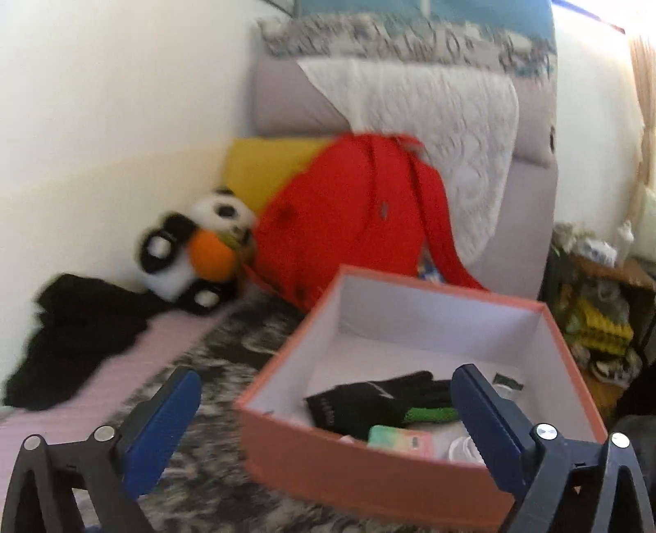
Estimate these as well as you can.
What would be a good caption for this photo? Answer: A gripper reaches towards an open box on a bed, with a bag and a soft toy behind it.
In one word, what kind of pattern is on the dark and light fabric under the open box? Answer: Floral
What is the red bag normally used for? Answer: It is used for carrying belongings on your back.
What's the camera depth reading for point x=110, y=209? Answer: 43.2 centimetres.
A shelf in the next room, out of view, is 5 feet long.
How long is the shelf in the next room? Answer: 5 feet
camera distance: the red backpack near x=348, y=217 less than point x=474, y=350? Reply YES or NO. Answer: NO.
